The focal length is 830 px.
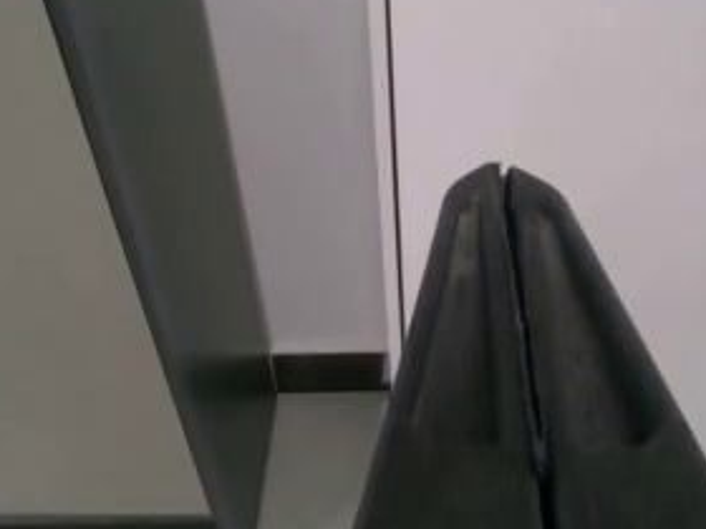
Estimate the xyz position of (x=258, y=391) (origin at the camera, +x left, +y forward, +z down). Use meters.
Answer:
(0.104, 0.945, 0.140)

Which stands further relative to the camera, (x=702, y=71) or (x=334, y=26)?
(x=334, y=26)

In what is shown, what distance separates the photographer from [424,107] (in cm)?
47.9

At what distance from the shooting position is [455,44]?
1.476 ft

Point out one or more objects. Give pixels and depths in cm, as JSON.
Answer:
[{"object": "white cabinet", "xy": [692, 144], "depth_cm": 48.4}]

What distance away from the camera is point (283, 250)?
925 millimetres

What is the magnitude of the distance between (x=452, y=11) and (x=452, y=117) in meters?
0.067

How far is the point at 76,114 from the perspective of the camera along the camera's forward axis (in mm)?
494

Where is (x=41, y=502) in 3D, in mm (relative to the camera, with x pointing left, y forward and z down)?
(280, 793, 215)

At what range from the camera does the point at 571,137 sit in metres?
0.487

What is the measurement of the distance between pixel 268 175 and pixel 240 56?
134 millimetres

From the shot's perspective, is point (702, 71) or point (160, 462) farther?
point (160, 462)

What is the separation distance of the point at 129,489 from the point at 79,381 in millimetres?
152

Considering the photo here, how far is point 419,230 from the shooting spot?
537 mm

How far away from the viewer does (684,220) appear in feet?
1.722

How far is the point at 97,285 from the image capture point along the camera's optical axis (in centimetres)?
59.1

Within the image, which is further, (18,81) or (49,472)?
(49,472)

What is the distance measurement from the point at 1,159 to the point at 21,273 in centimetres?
9.7
